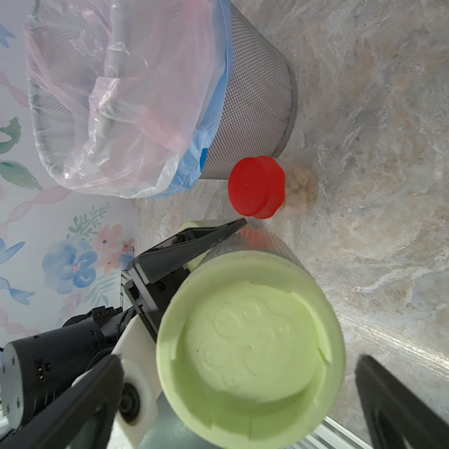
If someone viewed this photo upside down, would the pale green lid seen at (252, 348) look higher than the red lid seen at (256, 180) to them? yes
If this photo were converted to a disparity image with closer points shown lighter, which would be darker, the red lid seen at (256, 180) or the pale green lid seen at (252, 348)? the red lid
